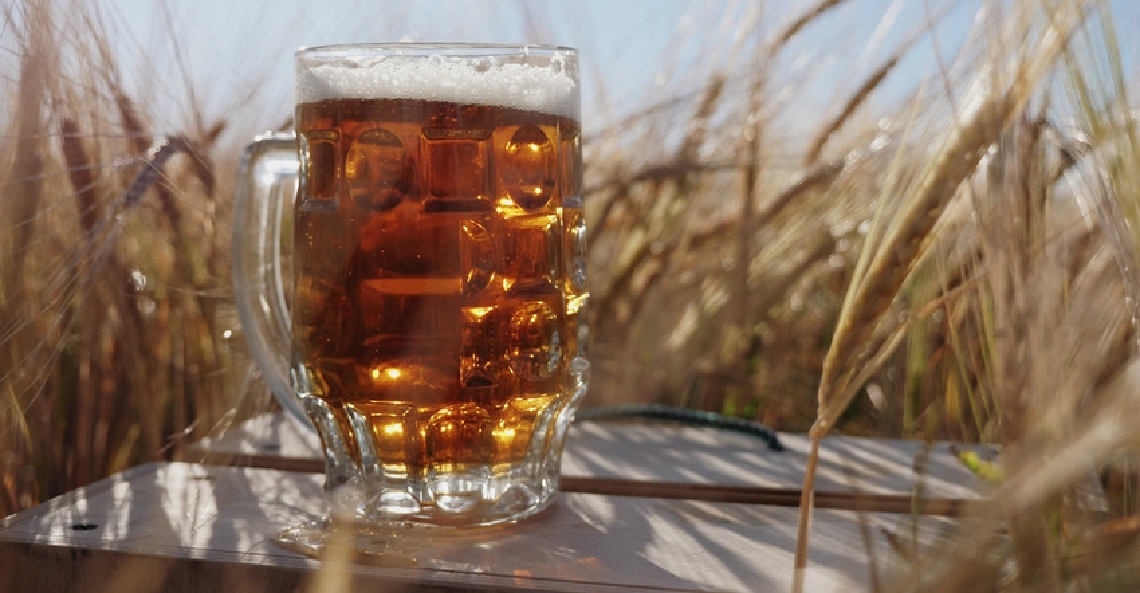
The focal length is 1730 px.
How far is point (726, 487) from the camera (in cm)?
59.9
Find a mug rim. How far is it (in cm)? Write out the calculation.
Location: (428, 50)
Edges: (294, 52), (576, 50)
Apparent size = √((576 − 294)² + (52 − 50)²) = 282 px
Real size ≈ 8.6 cm
Distance = focal length × real size / apparent size = 1730 × 8.6 / 282 = 52.8 cm
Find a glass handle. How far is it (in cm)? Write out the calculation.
Location: (266, 256)
Edges: (260, 136), (287, 409)
Apparent size = √((287 − 260)² + (409 − 136)²) = 274 px
Real size ≈ 9.4 cm
Distance = focal length × real size / apparent size = 1730 × 9.4 / 274 = 59.4 cm
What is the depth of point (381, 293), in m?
0.527
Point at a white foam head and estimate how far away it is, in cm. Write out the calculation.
Location: (444, 75)
Edges: (297, 70), (576, 81)
Apparent size = √((576 − 297)² + (81 − 70)²) = 279 px
Real size ≈ 8.5 cm
Distance = focal length × real size / apparent size = 1730 × 8.5 / 279 = 52.7 cm
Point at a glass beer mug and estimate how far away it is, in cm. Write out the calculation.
Location: (423, 274)
Edges: (415, 44), (435, 523)
Apparent size = √((435 − 415)² + (523 − 44)²) = 479 px
Real size ≈ 14.9 cm
Distance = focal length × real size / apparent size = 1730 × 14.9 / 479 = 53.8 cm
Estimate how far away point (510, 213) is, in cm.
53.7
